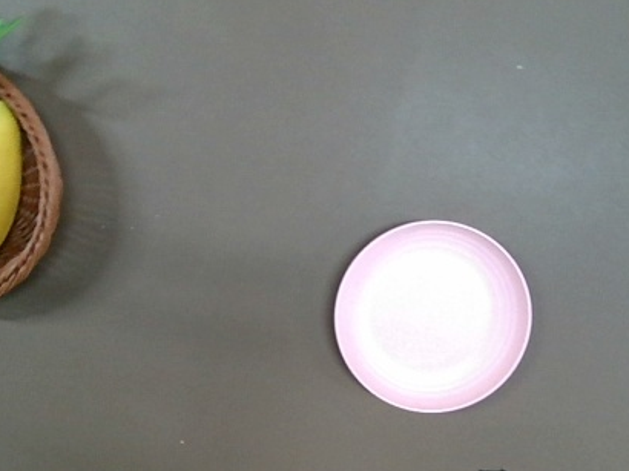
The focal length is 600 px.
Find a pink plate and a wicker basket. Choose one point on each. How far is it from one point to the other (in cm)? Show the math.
Pink plate: pixel (433, 299), depth ≈ 61.0 cm
Wicker basket: pixel (26, 243), depth ≈ 59.5 cm
Offset in the image plane ≈ 41.5 cm
Depth offset = 61.0 − 59.5 = 1.5 cm
Straight-line distance = √(offset in the image plane² + depth offset²) = √(41.5² + 1.5²) = 41.5 cm
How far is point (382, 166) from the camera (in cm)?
60.0
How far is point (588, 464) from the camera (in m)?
0.633
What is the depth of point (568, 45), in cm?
57.8
